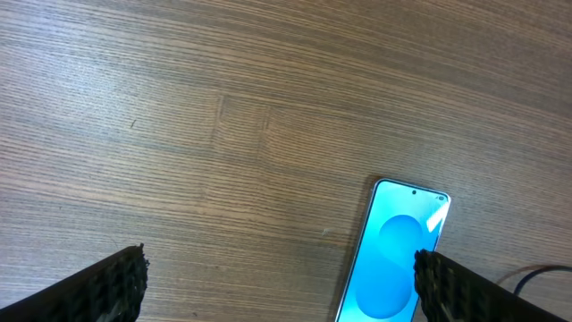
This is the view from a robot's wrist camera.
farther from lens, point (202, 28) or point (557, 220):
point (557, 220)
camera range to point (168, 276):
23.0 centimetres
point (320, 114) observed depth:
23.5 centimetres
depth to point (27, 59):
20.1 centimetres
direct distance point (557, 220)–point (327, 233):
23.1 centimetres
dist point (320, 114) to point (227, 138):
7.6 centimetres
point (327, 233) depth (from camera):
24.5 centimetres
